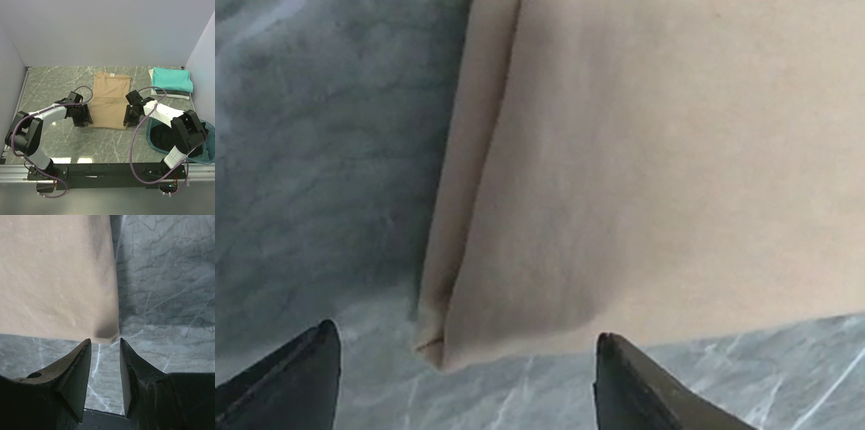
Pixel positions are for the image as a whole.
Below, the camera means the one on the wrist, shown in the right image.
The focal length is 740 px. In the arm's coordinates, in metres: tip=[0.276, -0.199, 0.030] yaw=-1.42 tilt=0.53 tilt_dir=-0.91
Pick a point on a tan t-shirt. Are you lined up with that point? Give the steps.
Tan t-shirt: at (779, 70)
Where the gripper would land: (440, 312)
Offset right in the image: about 0.083 m
Offset up in the image: about 0.041 m
Image right, in the arm's axes = (cos(yaw), sin(yaw)) = (cos(-1.42), sin(-1.42)) = (0.150, -0.989)
Image up, in the arm's axes = (-sin(yaw), cos(yaw)) = (0.989, 0.150)
Move = offset right * image right + offset up * image up = 0.083 * (0.150, -0.989) + 0.041 * (0.989, 0.150) = (0.053, -0.076) m
Goal = tip + move = (0.276, -0.199) + (0.053, -0.076) = (0.329, -0.275) m
Length of the move = sqrt(0.053^2 + (-0.076)^2) = 0.093 m
Lined up (within 0.02 m)? 0.093 >= 0.02, so no
